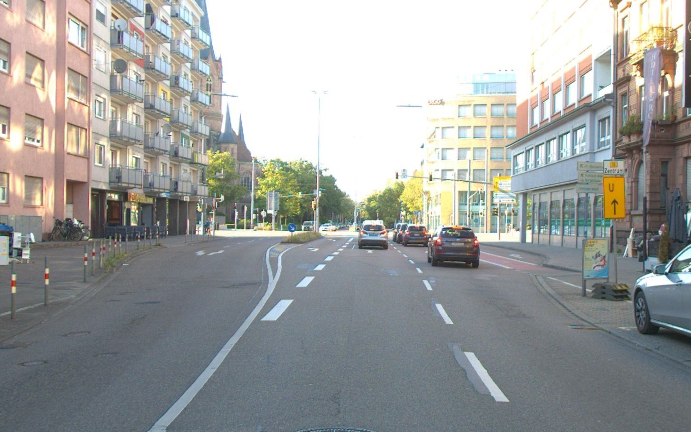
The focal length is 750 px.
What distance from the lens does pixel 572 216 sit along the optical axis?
48.3 metres

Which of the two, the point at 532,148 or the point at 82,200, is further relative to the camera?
the point at 532,148

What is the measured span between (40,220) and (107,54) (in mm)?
15210

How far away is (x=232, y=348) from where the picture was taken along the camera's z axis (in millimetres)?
9540

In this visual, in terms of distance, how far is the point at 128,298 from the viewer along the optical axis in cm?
1636

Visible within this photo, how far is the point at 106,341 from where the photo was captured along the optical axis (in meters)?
10.6

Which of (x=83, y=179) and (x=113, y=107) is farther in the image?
(x=113, y=107)

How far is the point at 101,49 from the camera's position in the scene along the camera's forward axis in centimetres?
4724

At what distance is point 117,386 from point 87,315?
6426mm

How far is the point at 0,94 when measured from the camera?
34.7m

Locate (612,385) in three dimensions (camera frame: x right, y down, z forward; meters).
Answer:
(2.69, 1.63, 7.48)

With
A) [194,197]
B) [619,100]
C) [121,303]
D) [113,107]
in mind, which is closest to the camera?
[121,303]

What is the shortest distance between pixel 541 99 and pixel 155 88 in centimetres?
3010

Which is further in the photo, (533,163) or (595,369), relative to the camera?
(533,163)

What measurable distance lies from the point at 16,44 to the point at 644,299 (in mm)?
33091

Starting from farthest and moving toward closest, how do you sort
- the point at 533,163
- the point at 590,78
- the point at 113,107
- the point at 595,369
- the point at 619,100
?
the point at 533,163, the point at 113,107, the point at 590,78, the point at 619,100, the point at 595,369

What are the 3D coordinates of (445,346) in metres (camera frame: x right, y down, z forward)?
(1.29, 1.60, 9.64)

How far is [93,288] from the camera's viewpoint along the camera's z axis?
1863 centimetres

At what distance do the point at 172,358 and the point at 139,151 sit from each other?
4854cm

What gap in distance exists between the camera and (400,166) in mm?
73603

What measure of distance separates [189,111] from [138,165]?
1624cm

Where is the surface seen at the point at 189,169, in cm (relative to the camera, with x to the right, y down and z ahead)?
(-1452, -411, 7075)

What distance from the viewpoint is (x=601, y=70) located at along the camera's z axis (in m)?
43.5
